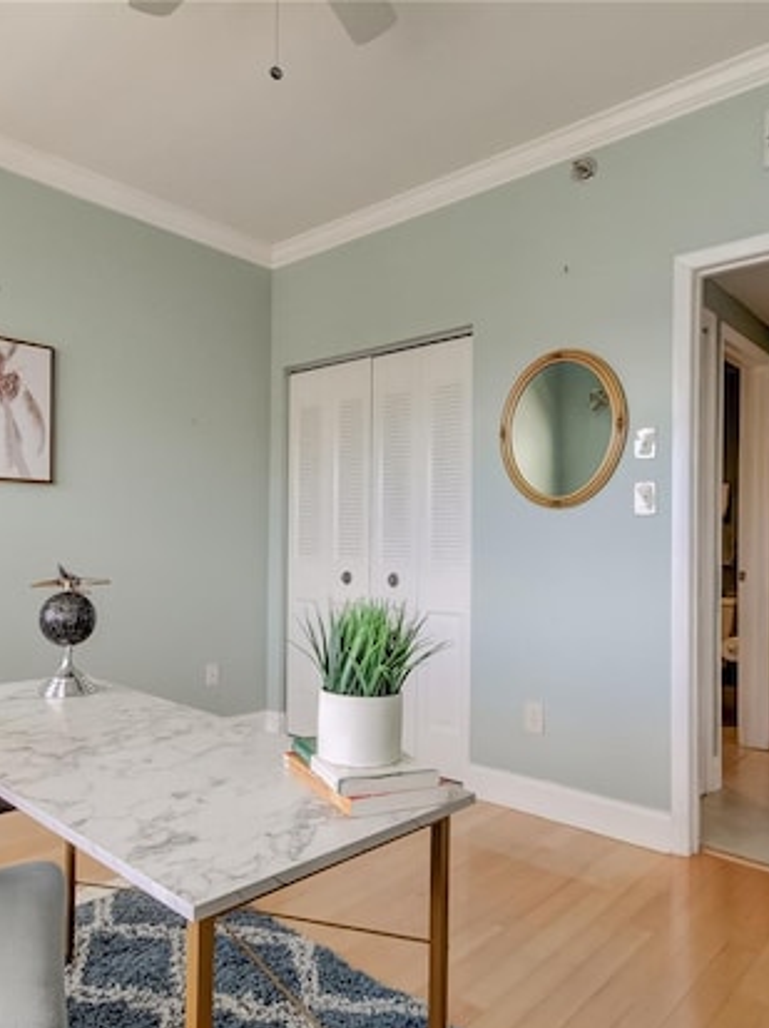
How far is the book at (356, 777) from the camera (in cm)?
107.5
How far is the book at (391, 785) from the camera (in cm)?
107.1
